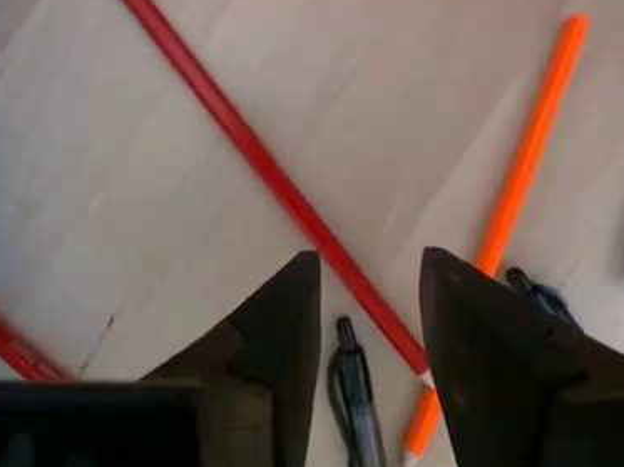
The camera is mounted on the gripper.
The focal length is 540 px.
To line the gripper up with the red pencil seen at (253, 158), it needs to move 2.7 centimeters to the left.
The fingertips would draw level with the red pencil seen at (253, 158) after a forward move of 6.7 centimeters.
